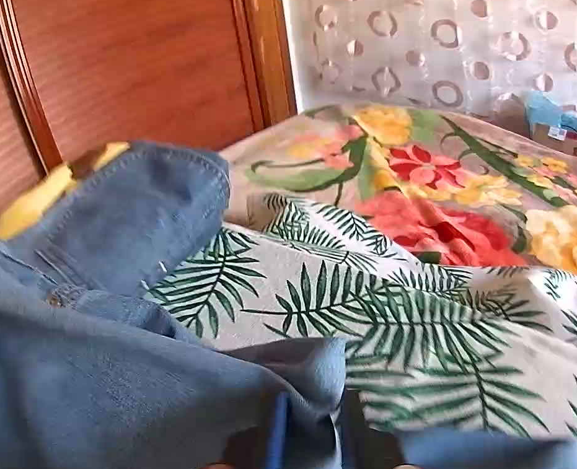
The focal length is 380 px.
**What distance separates the point at (x=541, y=102) from the camera? In cm, please. Just the number.**
139.8

**Locate the pants and estimate the distance from the camera (cm).**
(x=67, y=378), 14.4 centimetres

**Point to the palm-leaf sheet.**
(x=439, y=329)

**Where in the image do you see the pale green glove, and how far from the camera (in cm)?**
not in the image

**quick check: the point at (x=134, y=39) or the point at (x=275, y=134) closer to cam?**
point at (x=134, y=39)

